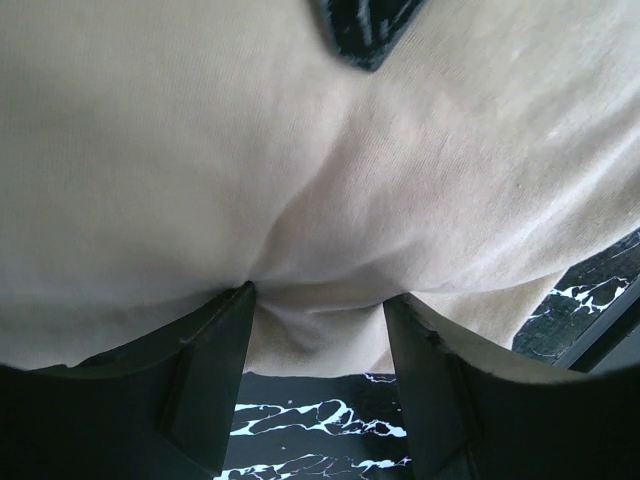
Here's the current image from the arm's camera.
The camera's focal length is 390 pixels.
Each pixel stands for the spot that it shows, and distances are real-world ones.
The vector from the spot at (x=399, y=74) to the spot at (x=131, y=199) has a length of 9 cm.
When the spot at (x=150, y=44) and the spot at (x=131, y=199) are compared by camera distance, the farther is the spot at (x=131, y=199).
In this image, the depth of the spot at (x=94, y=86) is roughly 10 cm.
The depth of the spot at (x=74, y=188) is 11 cm.
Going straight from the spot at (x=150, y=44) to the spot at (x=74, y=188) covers 5 cm.
